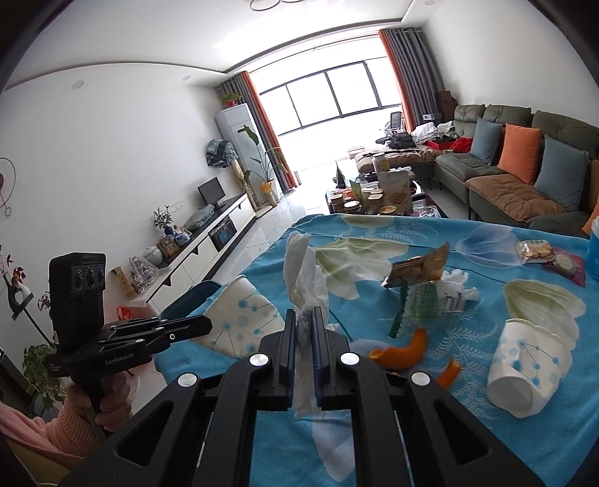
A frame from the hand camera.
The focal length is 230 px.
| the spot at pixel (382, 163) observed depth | 162.4 cm. |
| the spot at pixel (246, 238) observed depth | 265.6 cm. |
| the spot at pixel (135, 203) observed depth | 167.6 cm. |
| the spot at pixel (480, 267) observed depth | 23.5 cm. |
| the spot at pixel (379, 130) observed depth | 398.5 cm. |
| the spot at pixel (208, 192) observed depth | 258.9 cm. |
